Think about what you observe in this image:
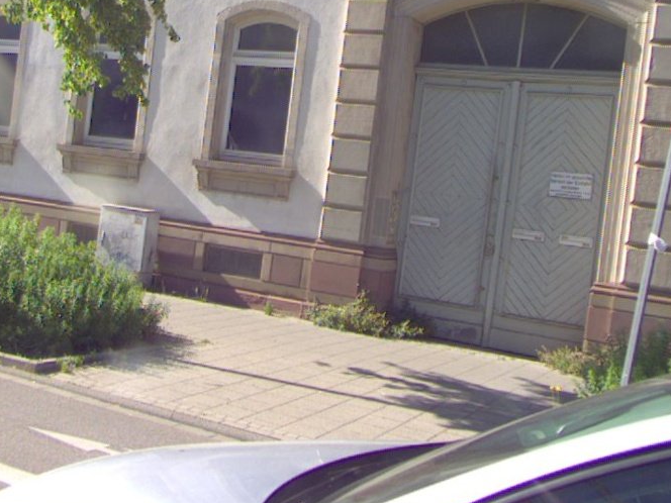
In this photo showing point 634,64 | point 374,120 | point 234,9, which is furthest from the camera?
point 234,9

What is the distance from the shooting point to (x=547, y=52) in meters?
12.2

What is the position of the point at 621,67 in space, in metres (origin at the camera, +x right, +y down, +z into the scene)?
(3.23, -2.04, 11.83)

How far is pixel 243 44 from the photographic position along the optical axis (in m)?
13.5

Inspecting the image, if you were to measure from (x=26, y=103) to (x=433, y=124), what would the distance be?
6.31 meters

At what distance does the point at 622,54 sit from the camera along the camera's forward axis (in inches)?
464

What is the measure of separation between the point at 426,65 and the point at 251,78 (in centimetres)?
237

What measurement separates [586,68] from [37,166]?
312 inches

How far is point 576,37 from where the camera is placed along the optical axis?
12.1 m

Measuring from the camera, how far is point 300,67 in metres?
12.9

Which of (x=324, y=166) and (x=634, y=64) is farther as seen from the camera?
(x=324, y=166)

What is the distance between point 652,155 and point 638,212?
0.61 metres

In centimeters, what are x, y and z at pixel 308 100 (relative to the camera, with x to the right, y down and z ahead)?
(-37, -188, 1290)

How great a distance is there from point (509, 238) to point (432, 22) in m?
2.80

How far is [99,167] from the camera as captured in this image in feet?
46.7

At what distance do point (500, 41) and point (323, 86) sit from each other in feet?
7.32

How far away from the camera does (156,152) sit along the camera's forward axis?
45.3 ft

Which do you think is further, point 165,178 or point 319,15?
point 165,178

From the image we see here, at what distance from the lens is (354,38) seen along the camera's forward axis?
1253 centimetres

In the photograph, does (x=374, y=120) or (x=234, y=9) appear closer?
(x=374, y=120)

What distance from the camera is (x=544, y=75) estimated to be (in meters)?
12.1

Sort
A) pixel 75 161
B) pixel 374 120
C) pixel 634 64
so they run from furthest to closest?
pixel 75 161 > pixel 374 120 > pixel 634 64

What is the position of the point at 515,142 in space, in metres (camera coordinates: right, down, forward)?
(2.12, -1.26, 12.28)
